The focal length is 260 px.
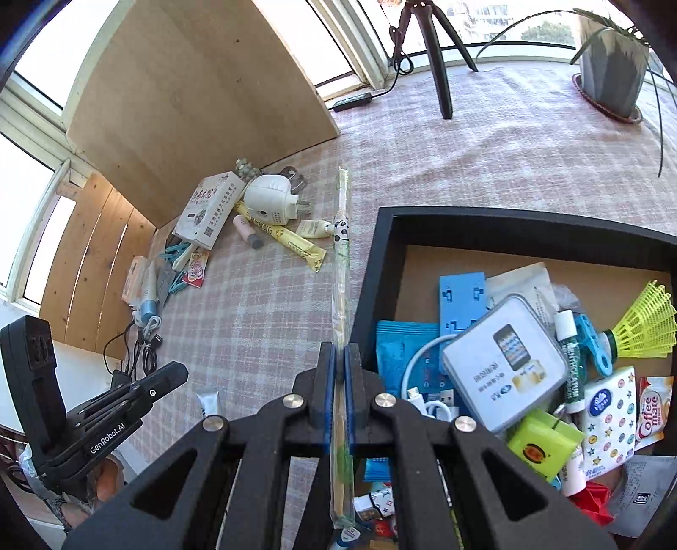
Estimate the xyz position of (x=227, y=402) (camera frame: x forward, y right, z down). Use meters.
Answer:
(0.264, -0.133, 0.142)

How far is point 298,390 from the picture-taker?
8.9 cm

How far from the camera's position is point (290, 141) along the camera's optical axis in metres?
0.345

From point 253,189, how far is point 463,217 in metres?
0.228

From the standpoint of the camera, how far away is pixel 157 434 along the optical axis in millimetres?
312

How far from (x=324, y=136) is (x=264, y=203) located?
15.0 centimetres

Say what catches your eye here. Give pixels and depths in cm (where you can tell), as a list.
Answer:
- yellow shuttlecock (643, 322)
- grey tin (504, 364): 12.6 cm
- black tray (381, 271): 18.0 cm

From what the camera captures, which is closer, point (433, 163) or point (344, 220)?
point (344, 220)

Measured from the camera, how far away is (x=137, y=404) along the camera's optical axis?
0.116 metres

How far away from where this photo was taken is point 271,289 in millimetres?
287

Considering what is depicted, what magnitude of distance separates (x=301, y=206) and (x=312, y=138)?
5.04 inches

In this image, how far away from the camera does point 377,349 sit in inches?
7.02

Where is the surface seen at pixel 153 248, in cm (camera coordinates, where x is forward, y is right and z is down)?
(53.4, -47.3, -8.7)

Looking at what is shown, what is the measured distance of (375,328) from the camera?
177 millimetres

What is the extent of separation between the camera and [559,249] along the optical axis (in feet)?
0.487

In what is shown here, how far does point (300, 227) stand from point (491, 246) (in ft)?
0.675

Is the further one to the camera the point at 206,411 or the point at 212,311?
the point at 212,311

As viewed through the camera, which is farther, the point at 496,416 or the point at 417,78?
the point at 417,78
